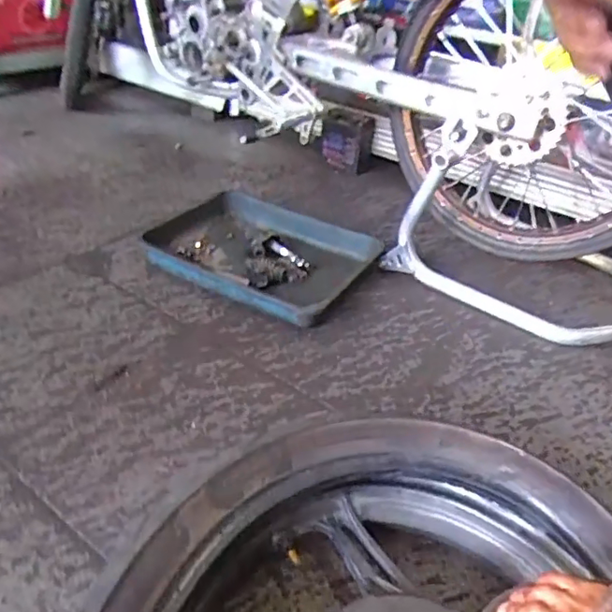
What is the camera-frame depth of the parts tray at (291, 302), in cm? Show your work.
Opposite edges: (159, 224), (349, 287)
Real size parallel to the image plane ≈ 34.4 cm
Size in the image = √((349 − 159)² + (287 − 224)²) = 200 px
Focal length ≈ 550 px
Depth = focal length × real size / size in the image = 550 × 34.4 / 200 = 94.6 cm
